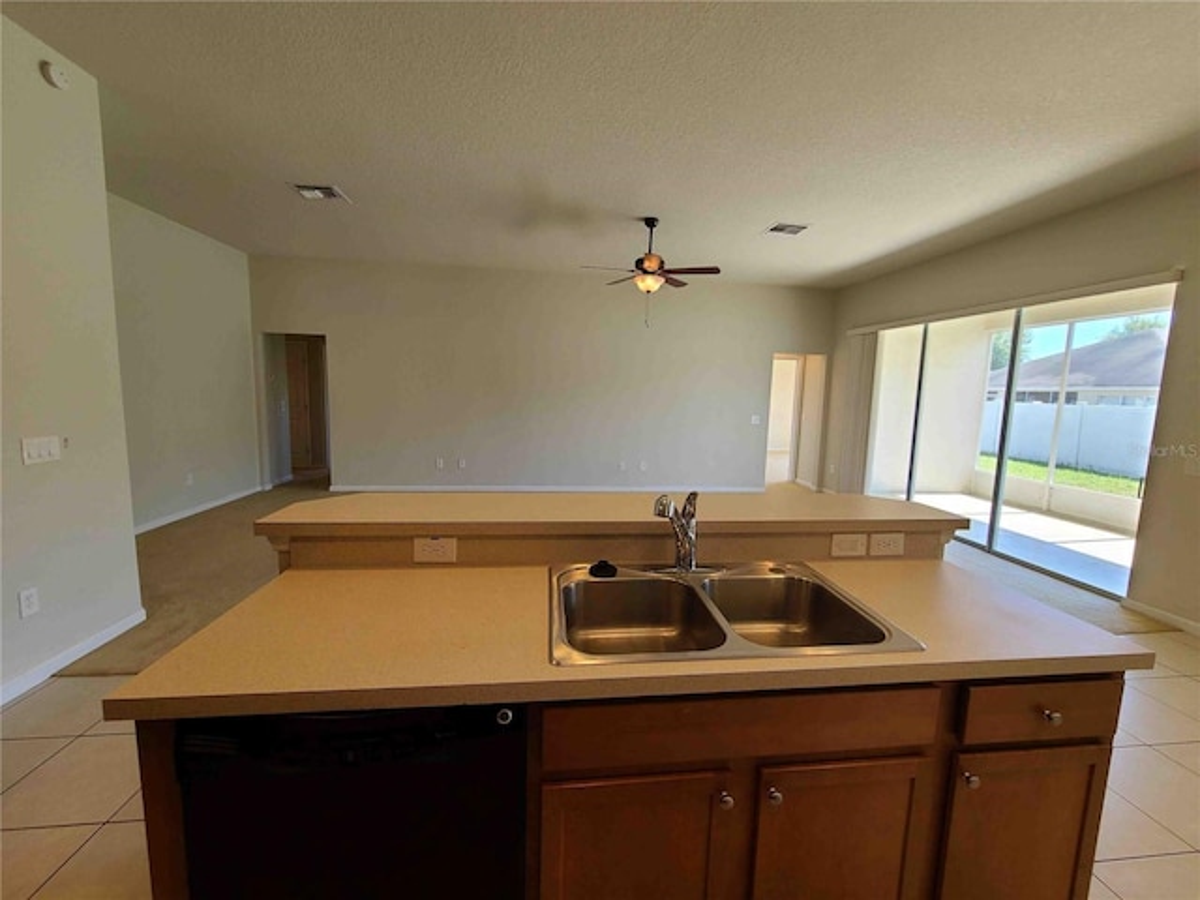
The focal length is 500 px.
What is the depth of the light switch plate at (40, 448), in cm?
221.5
